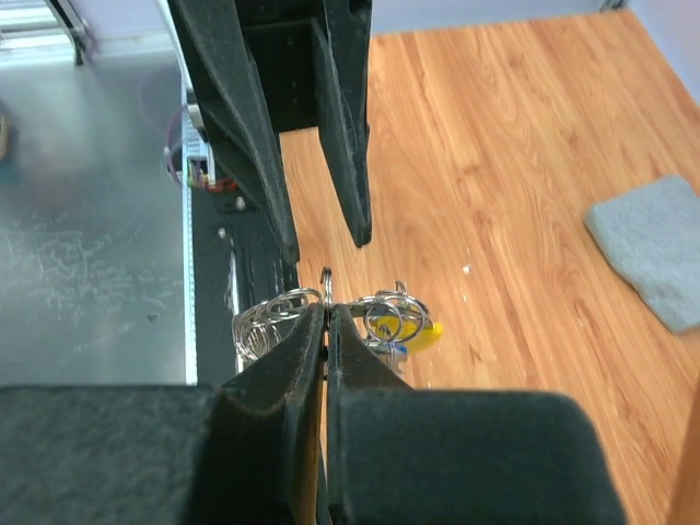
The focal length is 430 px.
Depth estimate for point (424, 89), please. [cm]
71.7 cm.
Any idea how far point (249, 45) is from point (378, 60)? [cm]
64.4 cm.
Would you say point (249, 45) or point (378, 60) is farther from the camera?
Point (378, 60).
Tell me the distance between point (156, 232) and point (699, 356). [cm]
72.8 cm.
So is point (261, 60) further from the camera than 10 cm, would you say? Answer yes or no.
Yes.
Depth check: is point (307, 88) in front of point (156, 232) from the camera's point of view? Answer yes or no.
Yes.
